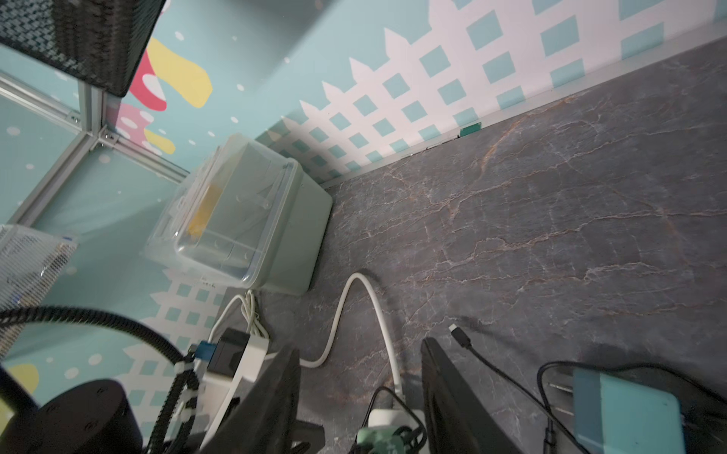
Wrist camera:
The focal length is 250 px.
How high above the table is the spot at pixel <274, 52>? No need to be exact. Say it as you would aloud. Nine inches.
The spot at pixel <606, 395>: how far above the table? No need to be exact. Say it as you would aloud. One inch.
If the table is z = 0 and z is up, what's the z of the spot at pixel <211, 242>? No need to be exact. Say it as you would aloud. Seven inches.
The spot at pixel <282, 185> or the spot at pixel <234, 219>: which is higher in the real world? The spot at pixel <234, 219>.
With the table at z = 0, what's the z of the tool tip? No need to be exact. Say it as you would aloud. Eight inches.
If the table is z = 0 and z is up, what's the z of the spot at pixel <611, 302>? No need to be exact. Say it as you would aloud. Zero inches.
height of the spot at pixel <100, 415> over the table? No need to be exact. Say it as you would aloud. Nine inches.
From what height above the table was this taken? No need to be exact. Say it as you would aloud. Eleven inches.
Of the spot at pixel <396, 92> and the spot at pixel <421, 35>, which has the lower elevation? The spot at pixel <396, 92>.
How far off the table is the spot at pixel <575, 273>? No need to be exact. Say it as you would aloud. Zero inches.
